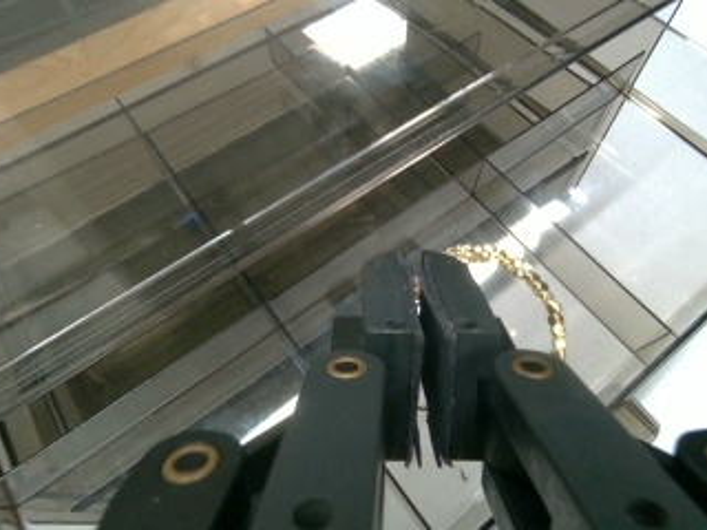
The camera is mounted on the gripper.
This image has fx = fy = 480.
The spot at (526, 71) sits 13.1 cm from the camera.
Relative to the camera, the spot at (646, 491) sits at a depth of 4.9 cm.
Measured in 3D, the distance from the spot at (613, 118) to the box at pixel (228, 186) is 16.6 cm.
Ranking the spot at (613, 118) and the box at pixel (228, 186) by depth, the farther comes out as the box at pixel (228, 186).
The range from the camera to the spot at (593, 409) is 6.1 cm.
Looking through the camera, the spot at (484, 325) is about 7.7 cm away.
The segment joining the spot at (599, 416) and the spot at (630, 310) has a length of 17.1 cm.
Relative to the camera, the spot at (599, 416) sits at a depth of 6.0 cm.
